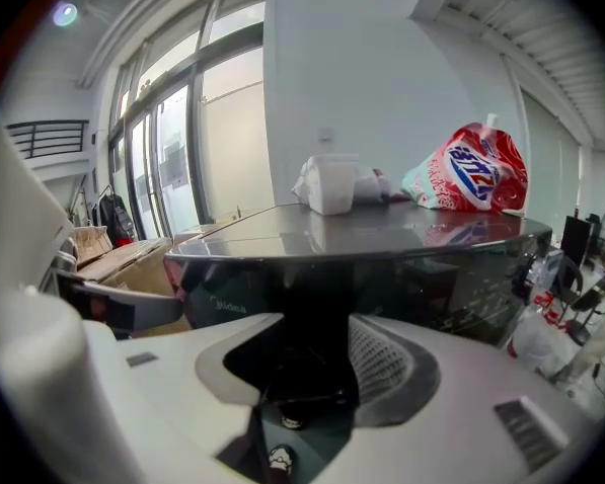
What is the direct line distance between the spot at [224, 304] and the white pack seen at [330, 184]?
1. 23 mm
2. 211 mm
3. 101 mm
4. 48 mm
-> 2
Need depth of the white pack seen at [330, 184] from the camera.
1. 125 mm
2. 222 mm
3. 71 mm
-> 2
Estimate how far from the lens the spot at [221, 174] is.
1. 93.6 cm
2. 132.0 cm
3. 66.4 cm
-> 2
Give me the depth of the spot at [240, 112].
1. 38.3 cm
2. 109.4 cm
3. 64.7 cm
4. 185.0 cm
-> 2
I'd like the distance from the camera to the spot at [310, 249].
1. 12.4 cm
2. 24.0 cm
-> 1
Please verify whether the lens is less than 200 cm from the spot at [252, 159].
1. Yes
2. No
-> 1
